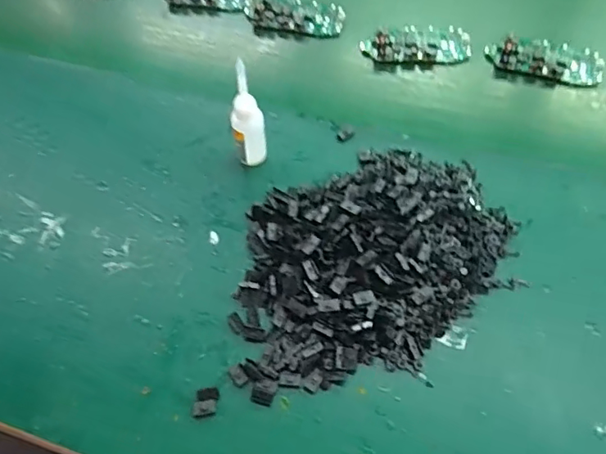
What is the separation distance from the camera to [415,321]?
345mm

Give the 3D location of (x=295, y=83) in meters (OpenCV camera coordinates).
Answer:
(-0.008, -0.131, 0.469)

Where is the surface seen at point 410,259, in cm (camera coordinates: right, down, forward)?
(7.4, 2.2, 36.1)

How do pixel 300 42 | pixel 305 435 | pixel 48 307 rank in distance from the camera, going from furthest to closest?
pixel 300 42 > pixel 48 307 > pixel 305 435

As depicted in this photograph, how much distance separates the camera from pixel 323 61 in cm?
49.4

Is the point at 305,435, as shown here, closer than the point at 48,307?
Yes

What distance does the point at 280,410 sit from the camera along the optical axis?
0.326 metres

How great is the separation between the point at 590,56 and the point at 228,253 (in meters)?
0.374

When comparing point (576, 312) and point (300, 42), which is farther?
point (300, 42)

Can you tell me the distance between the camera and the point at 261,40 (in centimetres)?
51.4

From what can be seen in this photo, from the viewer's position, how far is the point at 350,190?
15.20 inches

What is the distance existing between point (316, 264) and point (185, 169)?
0.474 ft

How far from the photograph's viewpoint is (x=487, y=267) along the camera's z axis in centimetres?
36.7

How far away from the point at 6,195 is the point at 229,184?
7.11 inches

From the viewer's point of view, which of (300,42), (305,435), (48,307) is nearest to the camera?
(305,435)

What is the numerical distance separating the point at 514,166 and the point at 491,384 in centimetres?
17.5

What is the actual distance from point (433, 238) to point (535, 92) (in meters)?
0.189

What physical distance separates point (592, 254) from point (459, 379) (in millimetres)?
138

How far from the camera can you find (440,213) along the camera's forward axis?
1.250 ft

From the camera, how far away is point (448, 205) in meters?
0.387

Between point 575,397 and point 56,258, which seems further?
point 56,258

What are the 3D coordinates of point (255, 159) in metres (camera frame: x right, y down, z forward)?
(-0.039, -0.055, 0.412)

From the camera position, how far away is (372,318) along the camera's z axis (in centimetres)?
33.6
